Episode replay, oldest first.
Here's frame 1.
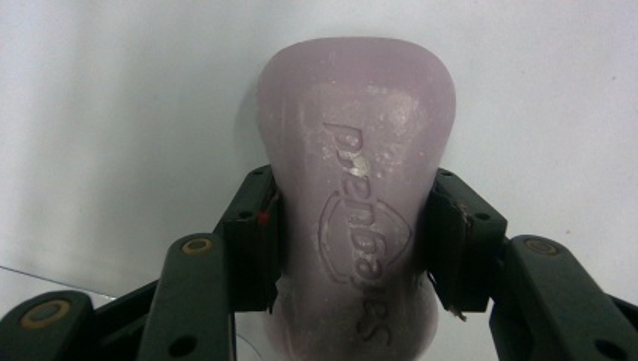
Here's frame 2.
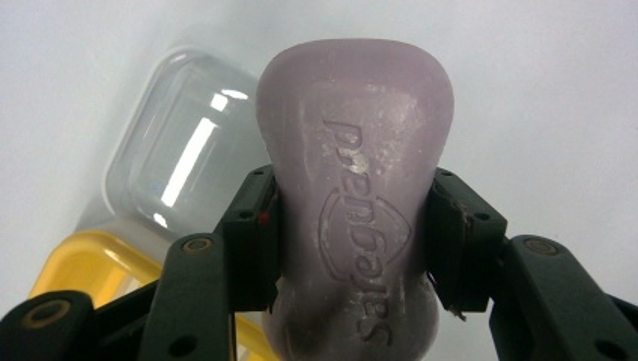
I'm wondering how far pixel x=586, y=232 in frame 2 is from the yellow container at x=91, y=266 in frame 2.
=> Just about 251 mm.
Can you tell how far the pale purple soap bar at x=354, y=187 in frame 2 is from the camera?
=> Depth: 74 mm.
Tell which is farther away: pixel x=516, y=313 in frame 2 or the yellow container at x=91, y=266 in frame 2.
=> The yellow container at x=91, y=266 in frame 2.
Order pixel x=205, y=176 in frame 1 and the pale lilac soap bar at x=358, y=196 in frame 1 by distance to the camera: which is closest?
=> The pale lilac soap bar at x=358, y=196 in frame 1 is closest.
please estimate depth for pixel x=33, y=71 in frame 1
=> 102 mm or so.
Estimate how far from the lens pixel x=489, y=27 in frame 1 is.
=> It's roughly 101 mm from the lens.
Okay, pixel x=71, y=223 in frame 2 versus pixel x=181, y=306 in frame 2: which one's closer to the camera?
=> I'd say pixel x=181, y=306 in frame 2.
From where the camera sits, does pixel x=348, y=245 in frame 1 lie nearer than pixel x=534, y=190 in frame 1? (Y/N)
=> Y
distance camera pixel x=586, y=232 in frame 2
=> 167 mm or so.
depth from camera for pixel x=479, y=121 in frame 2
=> That's 163 mm.
